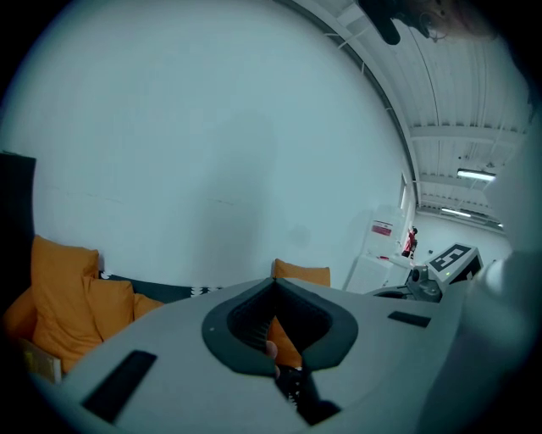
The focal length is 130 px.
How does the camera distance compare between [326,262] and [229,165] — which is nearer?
[229,165]

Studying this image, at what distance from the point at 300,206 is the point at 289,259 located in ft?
0.90

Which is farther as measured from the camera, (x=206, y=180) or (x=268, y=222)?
(x=268, y=222)

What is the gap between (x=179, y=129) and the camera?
1.076 ft

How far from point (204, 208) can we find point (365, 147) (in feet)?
3.91

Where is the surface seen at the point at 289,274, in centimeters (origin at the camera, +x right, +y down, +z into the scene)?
(8.4, 26.1, 53.7)

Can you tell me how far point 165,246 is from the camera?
0.38m

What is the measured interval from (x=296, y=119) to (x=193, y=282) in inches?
33.51

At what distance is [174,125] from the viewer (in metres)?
0.32

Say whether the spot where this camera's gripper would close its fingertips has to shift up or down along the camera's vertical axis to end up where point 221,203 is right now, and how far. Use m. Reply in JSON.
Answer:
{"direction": "up", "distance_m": 0.097}

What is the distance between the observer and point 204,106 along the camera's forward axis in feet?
1.13

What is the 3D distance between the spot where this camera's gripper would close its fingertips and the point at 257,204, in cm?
41.4

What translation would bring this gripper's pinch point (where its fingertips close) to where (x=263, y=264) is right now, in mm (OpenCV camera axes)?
(-38, 169, 458)

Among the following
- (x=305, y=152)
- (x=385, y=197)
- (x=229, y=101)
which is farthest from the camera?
(x=385, y=197)

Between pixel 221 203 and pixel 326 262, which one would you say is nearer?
pixel 221 203

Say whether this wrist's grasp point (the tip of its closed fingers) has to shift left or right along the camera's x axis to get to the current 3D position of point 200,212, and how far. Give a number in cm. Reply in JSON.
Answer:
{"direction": "left", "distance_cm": 25.3}

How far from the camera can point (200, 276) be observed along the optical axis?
0.45 m

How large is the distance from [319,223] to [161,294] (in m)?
0.80

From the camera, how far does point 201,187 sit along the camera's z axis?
1.322ft

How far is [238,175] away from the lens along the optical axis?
17.82 inches

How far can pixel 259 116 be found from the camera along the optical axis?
0.44 metres

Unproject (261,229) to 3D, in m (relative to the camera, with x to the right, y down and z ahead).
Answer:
(-0.038, 0.057, 0.533)

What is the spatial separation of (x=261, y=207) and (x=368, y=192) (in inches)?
37.71

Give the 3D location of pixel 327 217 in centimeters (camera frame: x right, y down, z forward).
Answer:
(32.8, 0.9, 70.1)

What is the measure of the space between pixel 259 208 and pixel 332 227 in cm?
49.0

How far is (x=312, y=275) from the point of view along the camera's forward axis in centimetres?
60.1

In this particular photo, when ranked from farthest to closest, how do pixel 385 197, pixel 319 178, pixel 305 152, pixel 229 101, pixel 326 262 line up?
pixel 385 197
pixel 326 262
pixel 319 178
pixel 305 152
pixel 229 101
